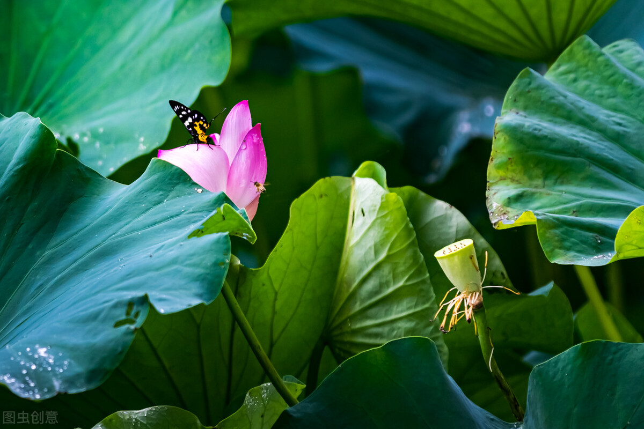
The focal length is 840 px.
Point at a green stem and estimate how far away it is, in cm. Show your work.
Location: (256, 346)
Endpoints: (224, 281), (291, 405)
Size in the image = √((291 - 224)² + (405 - 281)²) = 141 px
Real size ≈ 12.1 cm
Depth = focal length × real size / size in the image = 840 × 12.1 / 141 = 72.1 cm
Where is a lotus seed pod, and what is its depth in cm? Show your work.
Location: (460, 265)
Endpoints: (450, 244), (474, 291)
Size in the image = √((474 - 450)² + (291 - 244)²) = 53 px
Real size ≈ 4.4 cm
Depth = focal length × real size / size in the image = 840 × 4.4 / 53 = 69.7 cm
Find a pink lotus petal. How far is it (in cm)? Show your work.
Location: (247, 169)
Endpoints: (238, 206), (258, 123)
Size in the image = √((258 - 238)² + (206 - 123)²) = 85 px
Real size ≈ 7.7 cm
Depth = focal length × real size / size in the image = 840 × 7.7 / 85 = 76.1 cm
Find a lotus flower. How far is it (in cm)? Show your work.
Location: (227, 160)
Endpoints: (159, 150), (264, 175)
Size in the image = √((264 - 159)² + (175 - 150)²) = 108 px
Real size ≈ 9.7 cm
Depth = focal length × real size / size in the image = 840 × 9.7 / 108 = 75.4 cm
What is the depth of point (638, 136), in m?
0.933
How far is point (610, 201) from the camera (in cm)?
87.4
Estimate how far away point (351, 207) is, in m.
0.875
